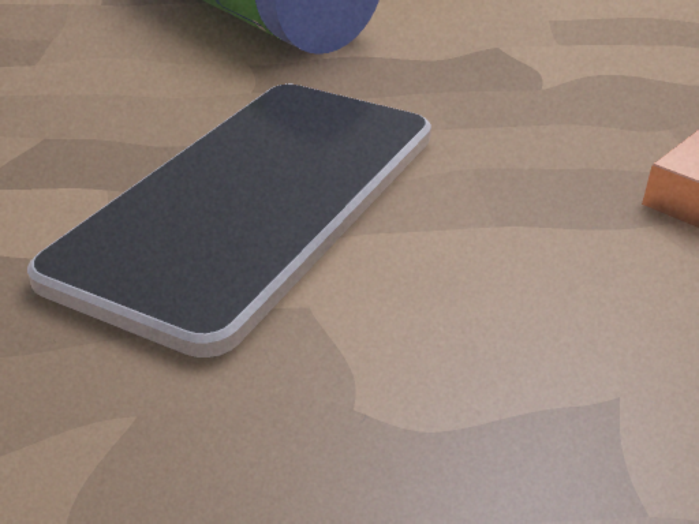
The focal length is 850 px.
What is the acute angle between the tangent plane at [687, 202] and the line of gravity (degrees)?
0°
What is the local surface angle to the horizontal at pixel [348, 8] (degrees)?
90°
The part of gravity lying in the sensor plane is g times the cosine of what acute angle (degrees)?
37°
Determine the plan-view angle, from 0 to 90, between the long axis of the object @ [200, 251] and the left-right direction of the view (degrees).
62°
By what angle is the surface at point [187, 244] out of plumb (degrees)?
90°
